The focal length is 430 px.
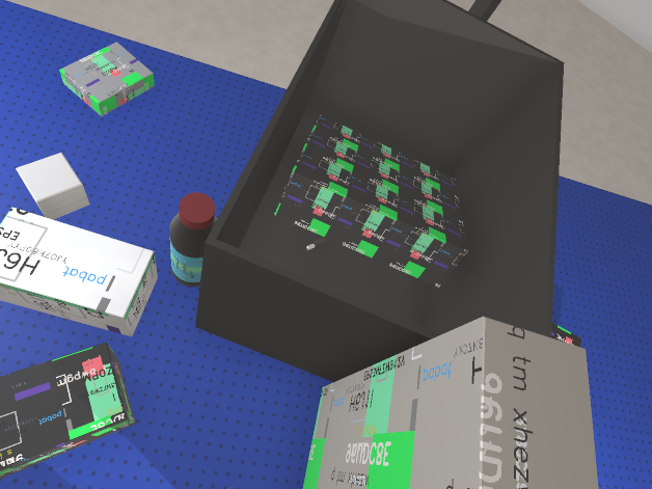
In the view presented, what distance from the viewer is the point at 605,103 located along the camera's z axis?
90.13 inches

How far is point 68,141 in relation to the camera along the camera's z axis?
51.2 centimetres

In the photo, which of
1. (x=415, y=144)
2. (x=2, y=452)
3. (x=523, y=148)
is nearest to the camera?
(x=2, y=452)

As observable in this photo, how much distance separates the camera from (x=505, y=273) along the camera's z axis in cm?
41.4

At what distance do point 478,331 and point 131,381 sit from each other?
351 millimetres

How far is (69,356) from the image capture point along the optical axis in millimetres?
350

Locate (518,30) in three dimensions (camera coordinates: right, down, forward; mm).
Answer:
(1045, -1160, 2335)

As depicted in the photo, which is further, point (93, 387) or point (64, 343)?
point (64, 343)

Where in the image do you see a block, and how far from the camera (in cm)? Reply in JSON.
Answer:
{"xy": [54, 186], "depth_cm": 44.0}

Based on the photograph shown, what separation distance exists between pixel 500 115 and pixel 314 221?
0.302m

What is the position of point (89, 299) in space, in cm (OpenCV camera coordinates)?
(-20.6, 4.8, 37.7)

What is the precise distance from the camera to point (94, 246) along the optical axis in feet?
1.303

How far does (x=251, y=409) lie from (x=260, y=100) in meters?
0.420

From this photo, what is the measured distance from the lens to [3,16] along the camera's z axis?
0.558 metres

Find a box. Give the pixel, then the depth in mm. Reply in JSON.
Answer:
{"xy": [107, 78], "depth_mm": 535}

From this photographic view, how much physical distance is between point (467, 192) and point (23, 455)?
54.6cm

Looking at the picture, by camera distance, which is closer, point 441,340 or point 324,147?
point 441,340

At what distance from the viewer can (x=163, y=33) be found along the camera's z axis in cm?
160.4

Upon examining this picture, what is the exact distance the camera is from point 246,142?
0.586 m
